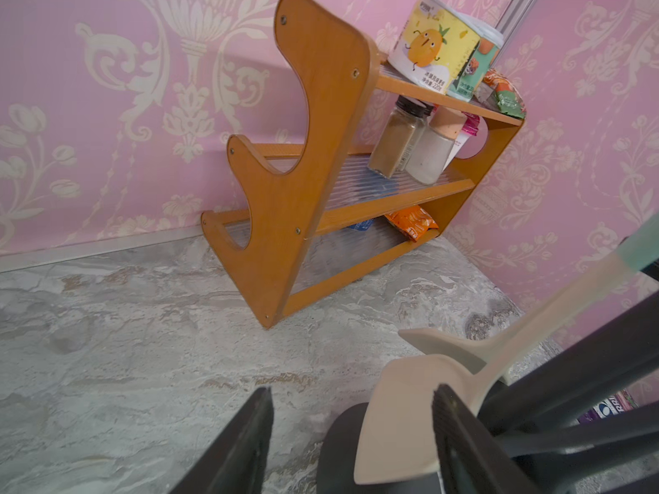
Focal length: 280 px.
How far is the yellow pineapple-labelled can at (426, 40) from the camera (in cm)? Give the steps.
Actual span ≈ 6.9 cm
Edge pixels: (404, 27), (464, 64)
Apparent span = √((464 − 404)² + (64 − 27)²) = 70 px
Distance from the camera = focal length × actual span ÷ apparent span = 280 × 6.9 ÷ 70 = 27.6 cm
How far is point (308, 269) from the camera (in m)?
0.445
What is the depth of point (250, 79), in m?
0.348
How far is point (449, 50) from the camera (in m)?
0.268
